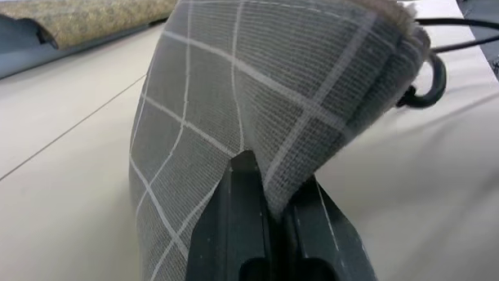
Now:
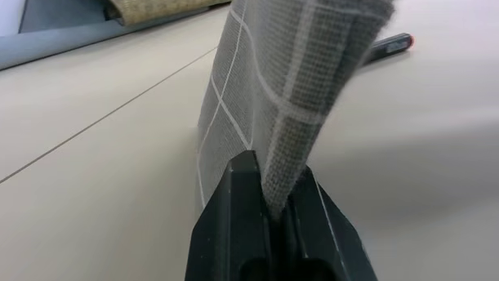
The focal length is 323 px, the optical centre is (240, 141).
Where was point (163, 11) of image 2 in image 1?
[100, 32]
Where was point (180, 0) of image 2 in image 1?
[117, 19]
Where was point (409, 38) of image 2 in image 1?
hidden
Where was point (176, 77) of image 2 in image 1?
[114, 102]
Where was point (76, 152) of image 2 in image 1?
[4, 195]
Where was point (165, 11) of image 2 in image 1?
[101, 31]
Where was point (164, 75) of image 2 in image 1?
[101, 101]
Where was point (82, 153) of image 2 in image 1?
[11, 196]
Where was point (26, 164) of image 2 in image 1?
out of view
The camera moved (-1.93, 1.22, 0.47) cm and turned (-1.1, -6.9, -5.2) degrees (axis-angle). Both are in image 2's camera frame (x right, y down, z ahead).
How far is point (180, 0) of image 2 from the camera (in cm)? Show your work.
Match in image 1: (117, 19)
Lens distortion: small
Corrected for the turn = (117, 19) rotated by (1.1, 6.9, 5.2) degrees = (170, 8)
Disparity in x = 170 - 180 = -10 px
Pixels from centre = 170 - 240 = -70 px
Depth = (focal length * move right - pixels from centre * move ahead) / disparity = (323 * (-1.93) - (-70) * 0.47) / (-10) = (-623.39 - (-32.9)) / (-10) = -590.49 / (-10) = 59.0 cm
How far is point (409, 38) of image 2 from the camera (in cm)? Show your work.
Match in image 1: hidden, so can't triangulate
Estimated depth ~ 33.0 cm
